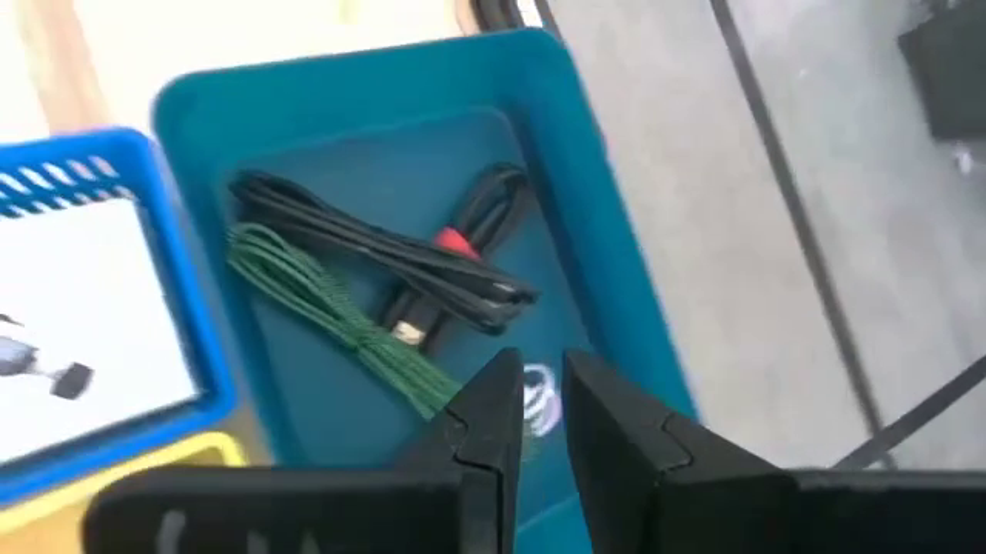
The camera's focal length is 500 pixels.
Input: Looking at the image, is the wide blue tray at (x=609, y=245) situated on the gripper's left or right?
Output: Right, no doubt.
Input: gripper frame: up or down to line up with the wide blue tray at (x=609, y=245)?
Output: The gripper should go down.
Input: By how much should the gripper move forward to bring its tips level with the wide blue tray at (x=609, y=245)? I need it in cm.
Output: That'd be 16.5 cm.
